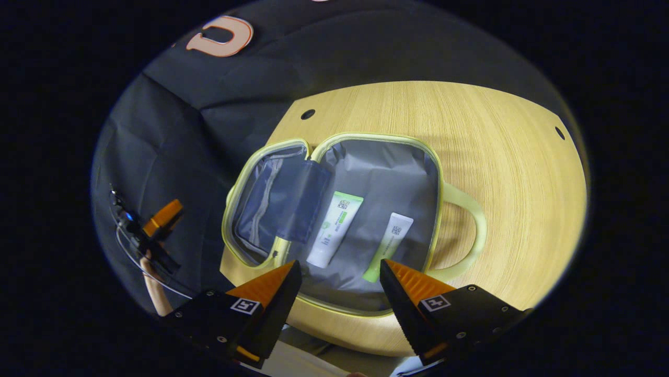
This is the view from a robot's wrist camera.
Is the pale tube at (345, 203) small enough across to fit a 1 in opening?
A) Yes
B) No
B) No
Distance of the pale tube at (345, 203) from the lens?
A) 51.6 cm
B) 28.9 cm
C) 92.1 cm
B) 28.9 cm
